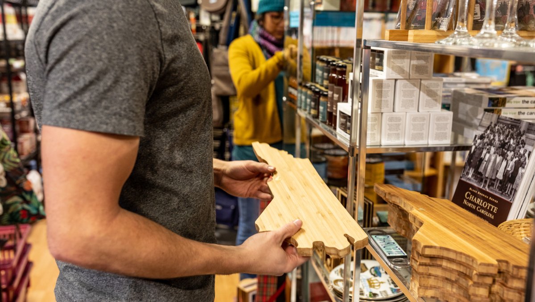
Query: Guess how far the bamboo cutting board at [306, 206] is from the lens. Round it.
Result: about 140 centimetres
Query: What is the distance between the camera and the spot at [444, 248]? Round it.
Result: about 125 centimetres
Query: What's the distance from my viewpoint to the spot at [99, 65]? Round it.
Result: about 106 centimetres
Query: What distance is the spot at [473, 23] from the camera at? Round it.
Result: about 139 centimetres
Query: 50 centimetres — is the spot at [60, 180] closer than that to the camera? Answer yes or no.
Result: no
